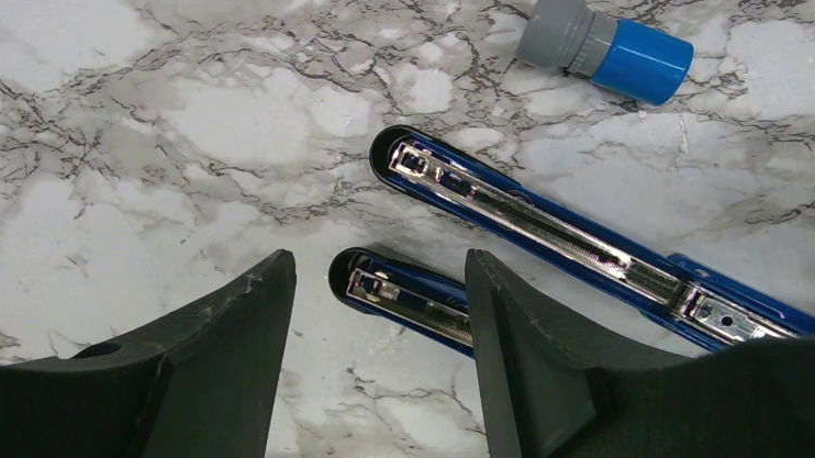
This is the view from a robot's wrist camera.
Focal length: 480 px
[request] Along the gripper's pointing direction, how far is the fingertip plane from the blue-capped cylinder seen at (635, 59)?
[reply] About 7.9 cm, forward only.
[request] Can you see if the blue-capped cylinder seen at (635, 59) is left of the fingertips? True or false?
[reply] False
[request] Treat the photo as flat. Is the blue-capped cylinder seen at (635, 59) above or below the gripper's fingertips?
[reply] The blue-capped cylinder seen at (635, 59) appears above the gripper's fingertips in the photo.
